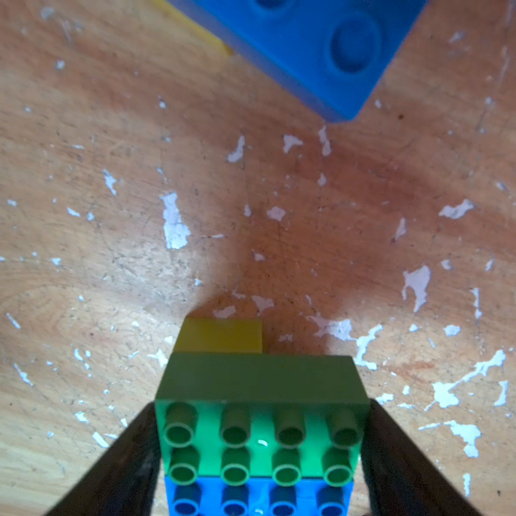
**Quick check: is the small blue lego brick located at (210, 497) left or right of the hand in the frame?**
left

**In the image, should the green brick located at (244, 391) move up or down to reach the small blue lego brick located at (210, 497)?**
down

